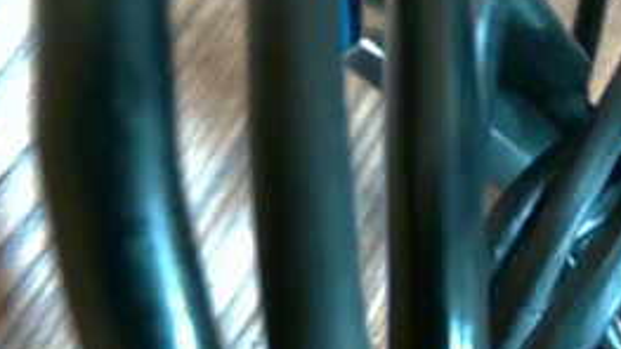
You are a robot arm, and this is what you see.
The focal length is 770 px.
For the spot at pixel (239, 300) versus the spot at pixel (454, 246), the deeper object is the spot at pixel (239, 300).
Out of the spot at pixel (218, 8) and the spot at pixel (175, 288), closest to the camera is the spot at pixel (175, 288).
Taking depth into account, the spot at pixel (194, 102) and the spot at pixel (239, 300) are 3 cm apart.
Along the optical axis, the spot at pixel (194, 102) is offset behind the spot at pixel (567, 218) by 4 cm.
